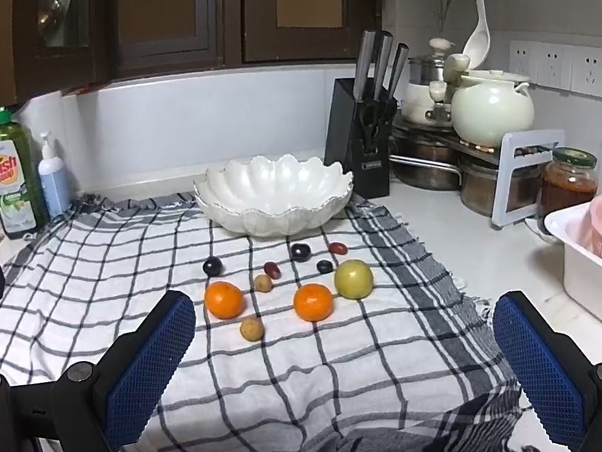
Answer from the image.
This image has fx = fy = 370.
Which way the white scalloped bowl at pixel x=264, y=196 moves to reach the knife block at pixel x=357, y=139, left or right in the image: right.
Vertical direction in the photo, the white scalloped bowl at pixel x=264, y=196 to the checked cloth at pixel x=267, y=443: down.
toward the knife block at pixel x=357, y=139, the camera-relative depth direction for the checked cloth at pixel x=267, y=443: farther
Judged by distance to the camera, the white scalloped bowl at pixel x=264, y=196 versus the checked cloth at pixel x=267, y=443 is farther.
